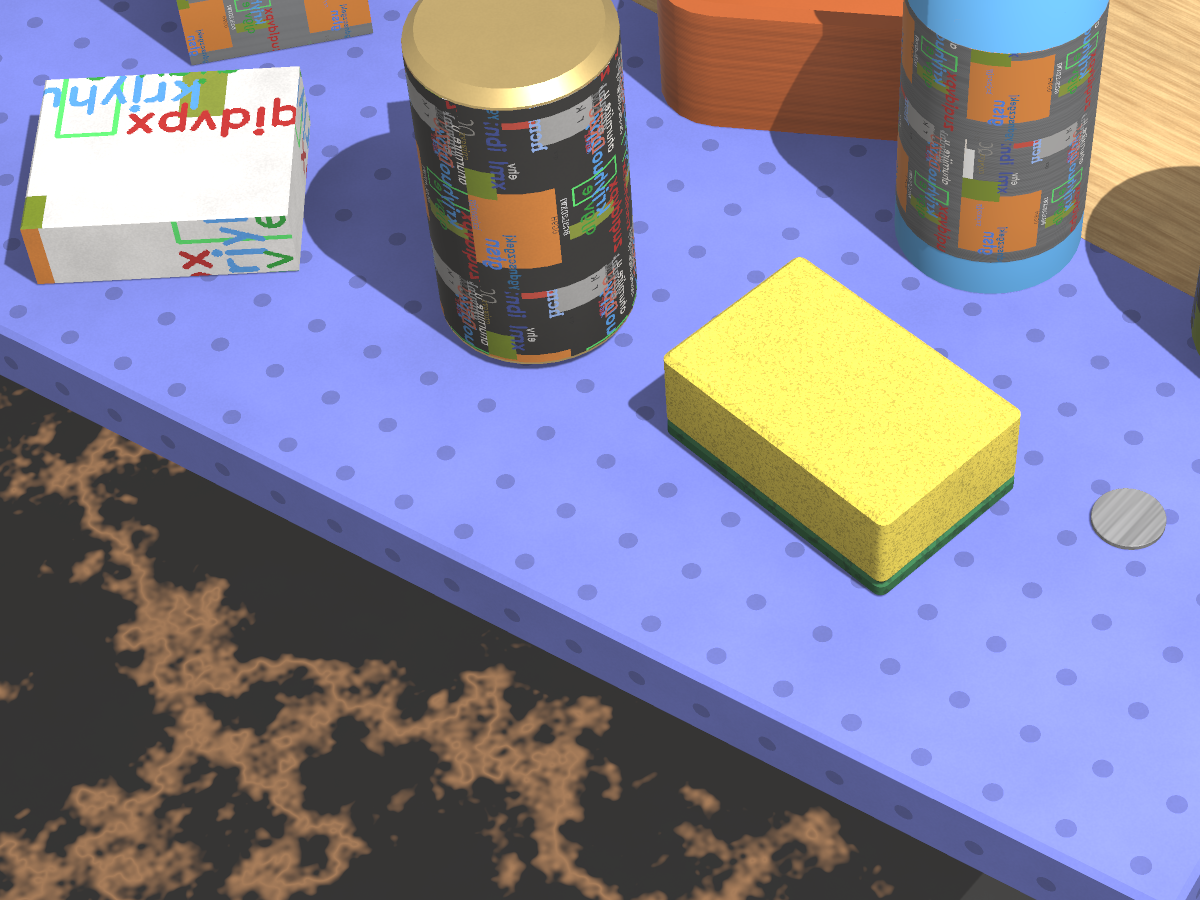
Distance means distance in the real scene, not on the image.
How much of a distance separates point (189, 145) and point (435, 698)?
0.718 m

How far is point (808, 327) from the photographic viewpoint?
32.35 inches

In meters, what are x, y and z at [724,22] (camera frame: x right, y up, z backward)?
(0.042, 0.145, -0.896)

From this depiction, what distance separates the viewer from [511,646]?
1.595 metres

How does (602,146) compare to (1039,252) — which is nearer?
(602,146)

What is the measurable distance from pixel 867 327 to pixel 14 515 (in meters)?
0.978

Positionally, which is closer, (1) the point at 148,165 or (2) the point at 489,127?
(2) the point at 489,127

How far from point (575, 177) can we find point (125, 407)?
7.13 inches

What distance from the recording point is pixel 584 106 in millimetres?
786

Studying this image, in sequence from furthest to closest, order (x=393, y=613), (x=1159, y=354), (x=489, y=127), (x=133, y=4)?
1. (x=393, y=613)
2. (x=133, y=4)
3. (x=1159, y=354)
4. (x=489, y=127)

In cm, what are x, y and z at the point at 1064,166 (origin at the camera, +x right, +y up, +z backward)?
(14.8, 9.0, -84.0)

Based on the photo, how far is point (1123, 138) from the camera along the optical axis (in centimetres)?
91.9

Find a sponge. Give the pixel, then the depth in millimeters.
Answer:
(841, 423), 796 millimeters

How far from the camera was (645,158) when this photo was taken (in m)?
0.927

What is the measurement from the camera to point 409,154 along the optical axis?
935mm

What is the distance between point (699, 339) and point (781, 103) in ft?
0.444

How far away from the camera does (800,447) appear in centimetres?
79.1

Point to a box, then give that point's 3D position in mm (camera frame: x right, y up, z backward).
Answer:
[168, 176], at (-146, 92, -894)

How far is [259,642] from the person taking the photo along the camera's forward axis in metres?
1.608
